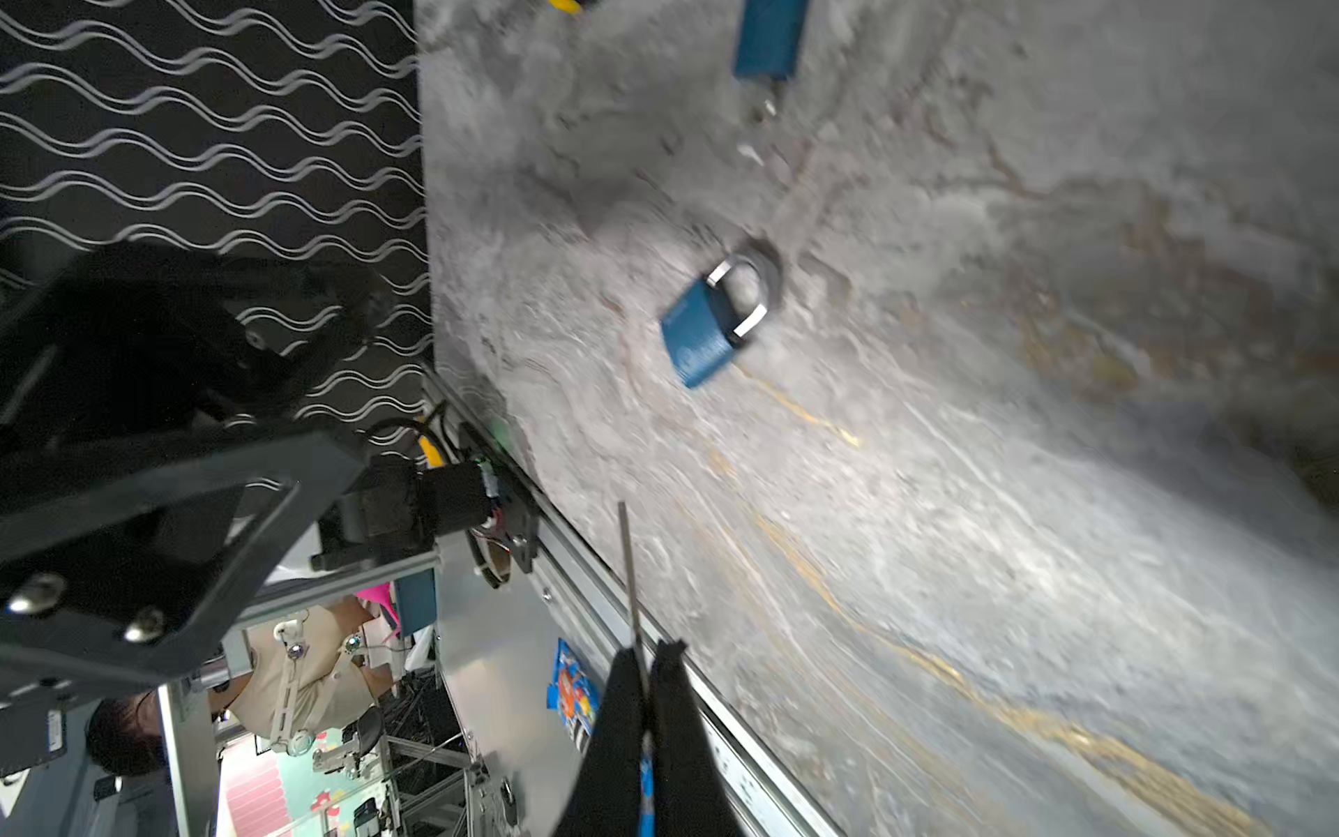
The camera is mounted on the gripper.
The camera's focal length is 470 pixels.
Before I do anything, I need to know how wide the keyed padlock is. I need it in cm. Reply in plain English. Answer: In reality, the keyed padlock is 3.4 centimeters wide.
At what distance from the camera does the keyed padlock appear? I need it in cm. Reply in plain English. Answer: Looking through the camera, the keyed padlock is about 20.1 centimeters away.
Need the keyed padlock's length. I need it in cm. Reply in plain English. Answer: The overall length of the keyed padlock works out to 6.1 centimeters.
